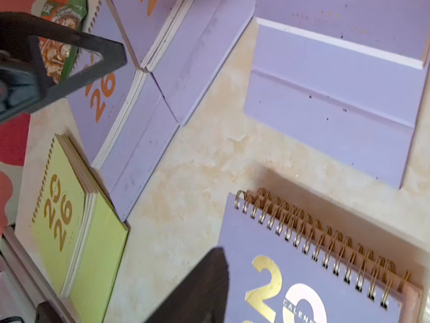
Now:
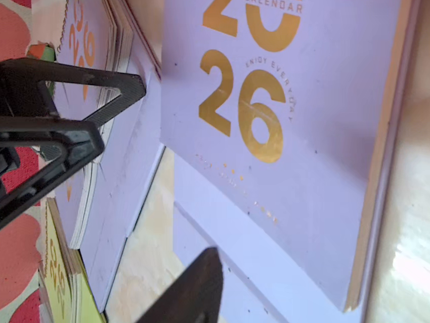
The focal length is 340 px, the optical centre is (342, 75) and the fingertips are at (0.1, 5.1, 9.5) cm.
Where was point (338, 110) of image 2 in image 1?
out of view
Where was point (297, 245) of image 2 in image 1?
[383, 40]
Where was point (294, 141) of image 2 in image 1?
out of view
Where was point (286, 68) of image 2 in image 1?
out of view
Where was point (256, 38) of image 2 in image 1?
out of view
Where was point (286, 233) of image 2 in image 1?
[374, 36]
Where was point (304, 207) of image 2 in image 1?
[392, 12]
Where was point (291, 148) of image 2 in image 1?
out of view
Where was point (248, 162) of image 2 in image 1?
[344, 2]
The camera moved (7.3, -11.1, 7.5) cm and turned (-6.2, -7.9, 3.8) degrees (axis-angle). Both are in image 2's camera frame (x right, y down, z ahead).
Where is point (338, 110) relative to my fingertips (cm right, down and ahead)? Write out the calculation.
Match in image 1: out of view, so can't triangulate
Depth by eye: about 11.9 cm
Right of the camera = (x - centre x) * depth / focal length = (338 - 342) * 11.9 / 340 = -0.1 cm
Down from the camera = (y - centre y) * depth / focal length = (110 - 75) * 11.9 / 340 = 1.2 cm
From the fingertips = (right, down, depth) - fingertips = (-0.1, 1.2, 11.9) - (0.1, 5.1, 9.5) = (-0.2, -3.9, 2.4) cm
Between the fingers? no
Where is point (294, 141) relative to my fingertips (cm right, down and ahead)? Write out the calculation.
Match in image 1: out of view, so can't triangulate
Depth by eye: about 13.5 cm
Right of the camera: about -1.9 cm
Down from the camera: about 2.4 cm
From the fingertips = (right, down, depth) - fingertips = (-1.9, 2.4, 13.5) - (0.1, 5.1, 9.5) = (-2.0, -2.7, 4.0) cm
Between the fingers? no
